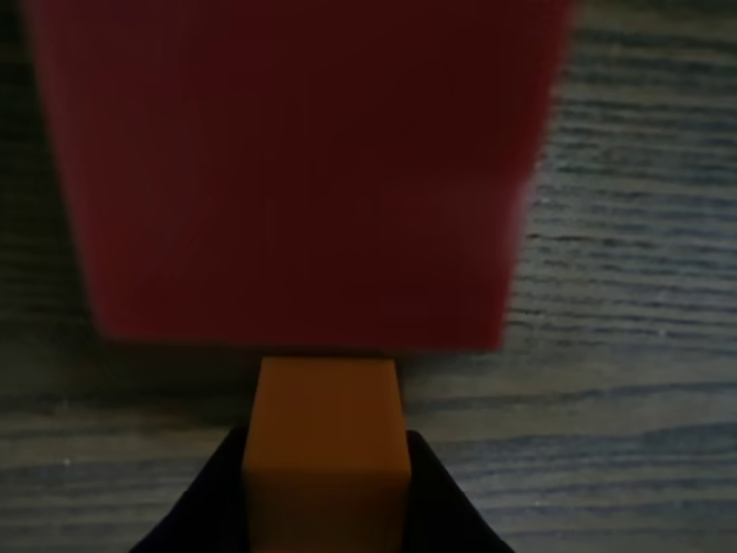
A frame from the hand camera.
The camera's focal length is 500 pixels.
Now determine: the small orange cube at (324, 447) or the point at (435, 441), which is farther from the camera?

It's the point at (435, 441).

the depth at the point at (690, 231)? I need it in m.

I'd estimate 0.088 meters.

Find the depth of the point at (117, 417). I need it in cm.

Approximately 10.1 centimeters.

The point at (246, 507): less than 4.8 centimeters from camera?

No

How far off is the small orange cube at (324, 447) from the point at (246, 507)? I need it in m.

0.016 meters or so.

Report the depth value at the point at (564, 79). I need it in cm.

It's 7.5 centimeters away.

